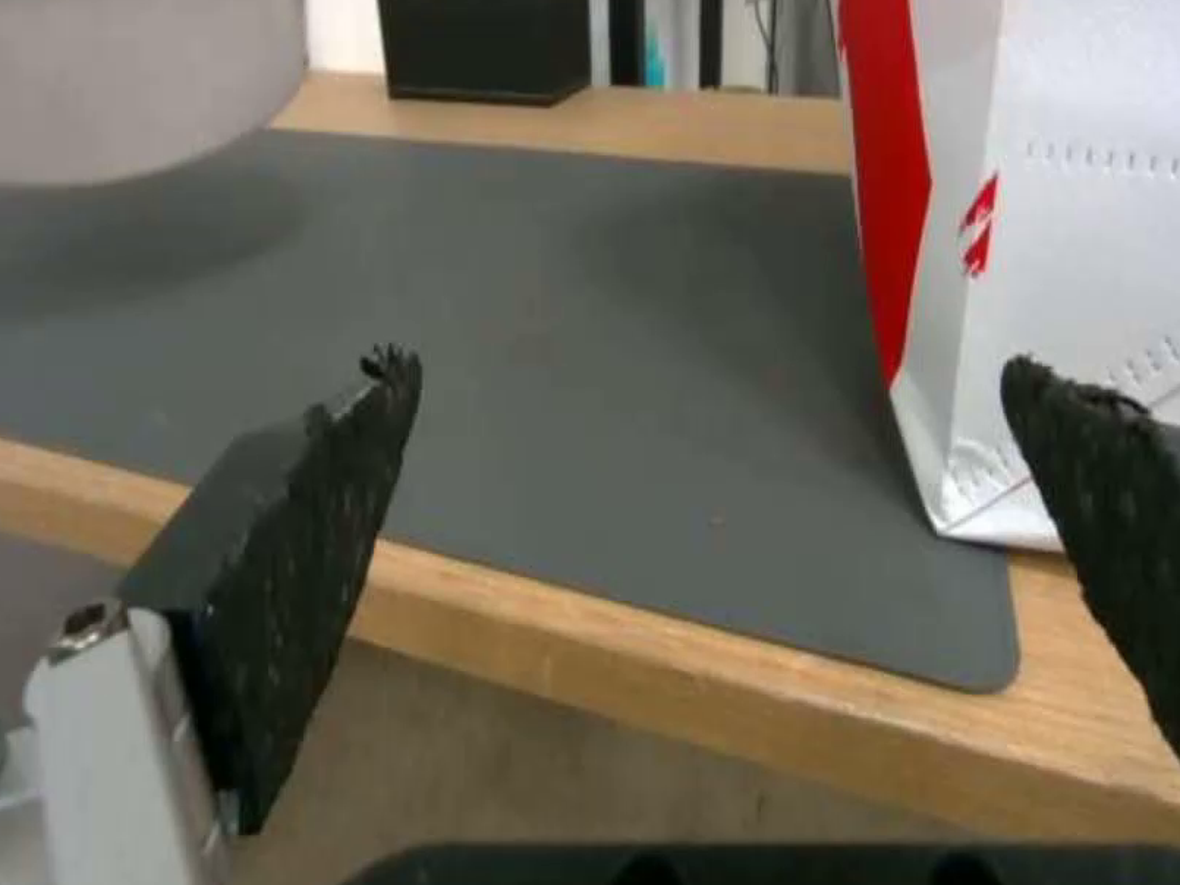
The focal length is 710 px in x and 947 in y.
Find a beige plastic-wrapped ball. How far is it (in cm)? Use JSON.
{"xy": [129, 31], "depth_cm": 33.2}
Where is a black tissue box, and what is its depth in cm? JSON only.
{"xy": [491, 38], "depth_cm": 75.0}
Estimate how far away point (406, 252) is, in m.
0.442
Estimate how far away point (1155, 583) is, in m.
0.092
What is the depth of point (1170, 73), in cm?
18.0
